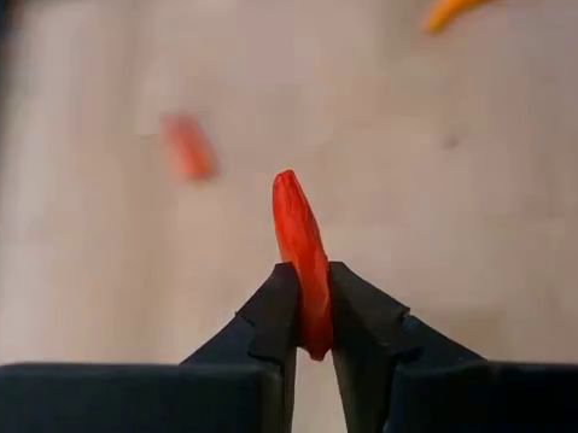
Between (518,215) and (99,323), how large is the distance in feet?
0.82

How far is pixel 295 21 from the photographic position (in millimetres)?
258

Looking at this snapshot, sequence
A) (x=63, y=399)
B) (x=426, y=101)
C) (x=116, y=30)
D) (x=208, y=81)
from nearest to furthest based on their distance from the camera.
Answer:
(x=63, y=399), (x=426, y=101), (x=208, y=81), (x=116, y=30)

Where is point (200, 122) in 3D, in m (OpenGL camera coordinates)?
(-0.058, 0.062, -0.257)

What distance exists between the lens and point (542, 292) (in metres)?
0.19

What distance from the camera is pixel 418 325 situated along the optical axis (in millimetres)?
70

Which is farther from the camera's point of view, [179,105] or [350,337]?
[179,105]

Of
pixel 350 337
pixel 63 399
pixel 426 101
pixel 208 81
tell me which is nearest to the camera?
pixel 63 399

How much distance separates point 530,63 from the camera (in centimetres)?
21.9

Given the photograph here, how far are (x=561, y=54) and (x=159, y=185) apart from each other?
246 mm

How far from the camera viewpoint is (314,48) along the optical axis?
251 mm

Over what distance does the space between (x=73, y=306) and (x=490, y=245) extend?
0.25 m

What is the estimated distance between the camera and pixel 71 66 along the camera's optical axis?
294 mm

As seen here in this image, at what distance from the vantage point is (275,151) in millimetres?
240

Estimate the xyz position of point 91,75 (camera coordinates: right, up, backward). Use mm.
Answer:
(-148, 106, -287)

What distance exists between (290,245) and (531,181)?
6.47 inches

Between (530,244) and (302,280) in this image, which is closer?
(302,280)

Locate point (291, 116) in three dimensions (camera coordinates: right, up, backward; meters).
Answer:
(0.001, 0.062, -0.243)

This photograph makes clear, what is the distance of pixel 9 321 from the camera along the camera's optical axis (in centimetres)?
25.5

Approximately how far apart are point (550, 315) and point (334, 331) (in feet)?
0.49

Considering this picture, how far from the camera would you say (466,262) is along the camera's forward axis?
0.666 feet

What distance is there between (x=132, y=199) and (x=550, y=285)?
0.24 metres

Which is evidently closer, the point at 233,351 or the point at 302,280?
the point at 233,351
